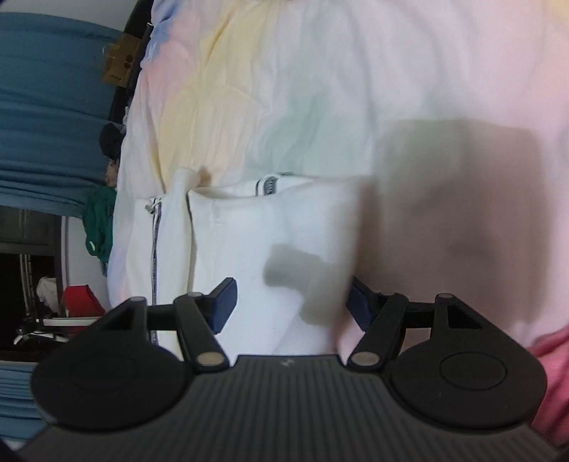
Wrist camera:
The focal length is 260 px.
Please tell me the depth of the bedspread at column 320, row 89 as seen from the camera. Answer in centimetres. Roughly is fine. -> 18 cm
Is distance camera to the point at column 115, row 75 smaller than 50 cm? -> no
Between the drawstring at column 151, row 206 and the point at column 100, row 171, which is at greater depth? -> the point at column 100, row 171
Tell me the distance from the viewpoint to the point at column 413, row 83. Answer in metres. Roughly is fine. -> 0.14 m
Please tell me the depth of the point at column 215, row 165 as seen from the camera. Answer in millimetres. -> 255 mm
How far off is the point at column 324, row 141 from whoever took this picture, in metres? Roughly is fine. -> 0.18 m
